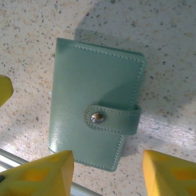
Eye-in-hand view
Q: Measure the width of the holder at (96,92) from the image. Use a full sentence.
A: The holder at (96,92) is roughly 7.6 cm across.
